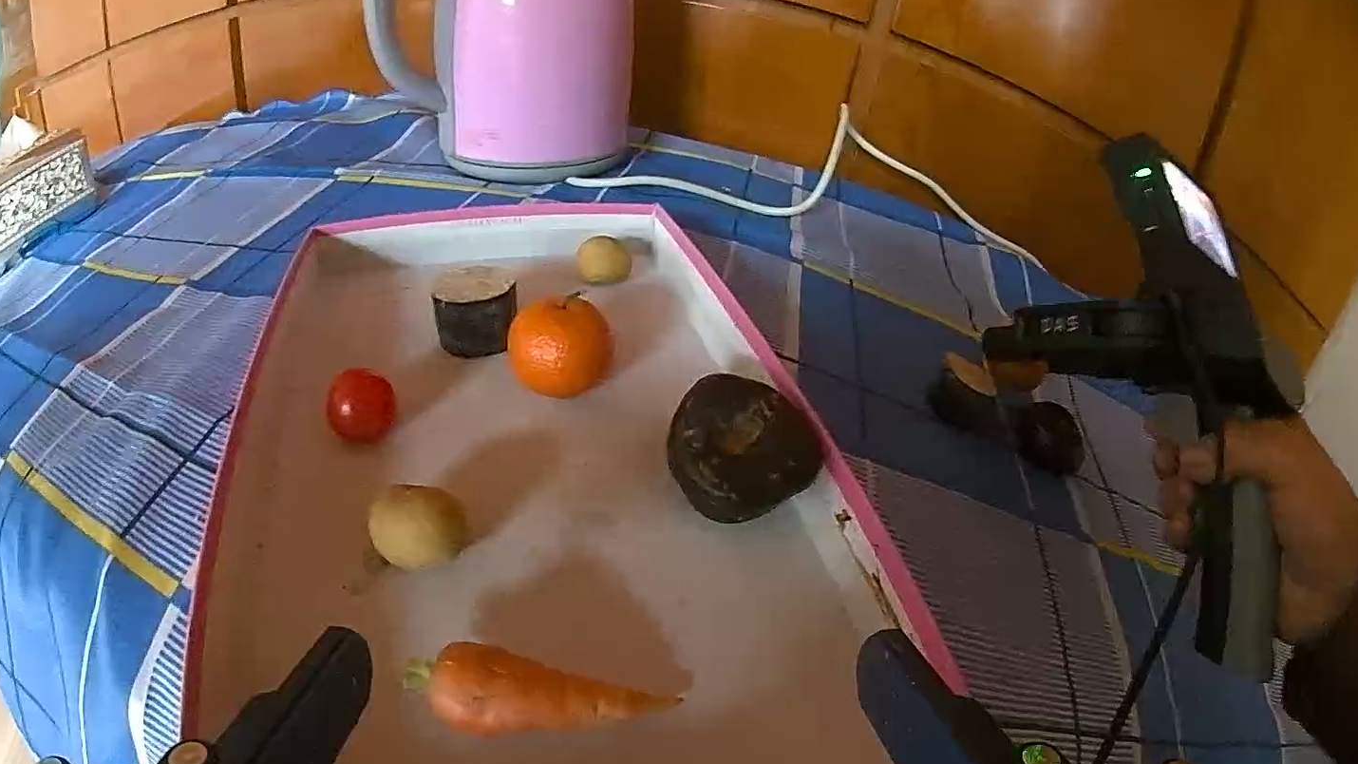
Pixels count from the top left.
The arm sets a ruler down so it separates the carrot from the dark fruit at x=741, y=450. Which side of the ruler is the carrot on in the image, left or right?
=> left
In a mirror-image copy of this photo, is the dark fruit at x=741, y=450 to the left or right of the carrot?
=> left
If a depth map placed the carrot at the distance where the red tomato at x=361, y=399 really is, would the mapped distance for the carrot be too low or too high?
=> too high
Suppose the image is mirrored across its horizontal midline. Is the red tomato at x=361, y=399 then right or left of centre?
=> left
Could a hand that only just wraps around the red tomato at x=361, y=399 manage to wrap around the dark fruit at x=741, y=450?
=> no
Pulling the red tomato at x=361, y=399 toward the side edge of the photo it's farthest from: left or right?
=> right
